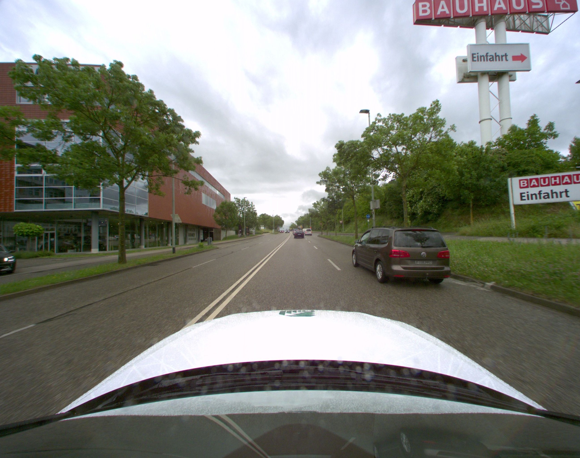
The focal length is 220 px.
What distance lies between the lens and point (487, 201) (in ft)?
67.6

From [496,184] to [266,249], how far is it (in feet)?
68.5

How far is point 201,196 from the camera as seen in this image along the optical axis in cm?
4912

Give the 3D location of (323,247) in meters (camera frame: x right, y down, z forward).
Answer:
(2.37, 1.62, 17.72)

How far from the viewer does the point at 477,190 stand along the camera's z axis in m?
21.9

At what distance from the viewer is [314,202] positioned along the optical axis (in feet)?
161

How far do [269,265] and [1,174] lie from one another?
28013 millimetres

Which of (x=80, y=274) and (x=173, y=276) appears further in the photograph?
(x=80, y=274)

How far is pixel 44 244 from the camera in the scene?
2308cm

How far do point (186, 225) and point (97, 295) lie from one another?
1608 inches

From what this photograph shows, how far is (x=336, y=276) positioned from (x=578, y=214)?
12703 millimetres

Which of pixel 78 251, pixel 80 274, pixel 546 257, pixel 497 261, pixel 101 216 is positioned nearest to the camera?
pixel 546 257

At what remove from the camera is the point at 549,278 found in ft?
15.6

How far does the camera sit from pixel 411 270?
495 centimetres

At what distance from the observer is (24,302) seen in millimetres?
5531

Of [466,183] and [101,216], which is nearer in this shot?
[466,183]

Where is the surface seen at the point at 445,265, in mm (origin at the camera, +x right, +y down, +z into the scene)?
(3484, 847, 4979)

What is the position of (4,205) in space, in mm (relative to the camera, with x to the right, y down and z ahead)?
(-25928, -1987, 19424)

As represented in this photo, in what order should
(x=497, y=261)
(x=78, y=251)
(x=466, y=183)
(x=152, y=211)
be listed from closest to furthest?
(x=497, y=261) → (x=466, y=183) → (x=78, y=251) → (x=152, y=211)

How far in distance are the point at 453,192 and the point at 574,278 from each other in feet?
62.2

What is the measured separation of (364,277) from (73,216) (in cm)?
3189

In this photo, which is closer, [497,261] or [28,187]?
[497,261]

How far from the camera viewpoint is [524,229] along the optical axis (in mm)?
11061
